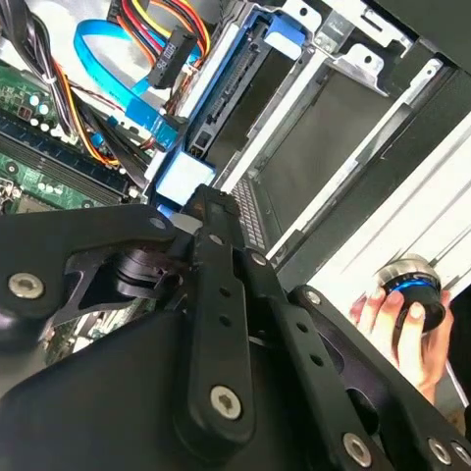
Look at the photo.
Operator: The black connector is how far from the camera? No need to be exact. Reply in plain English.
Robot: Estimated at 6 inches.
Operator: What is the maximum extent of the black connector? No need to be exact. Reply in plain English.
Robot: 1 inch, roughly.
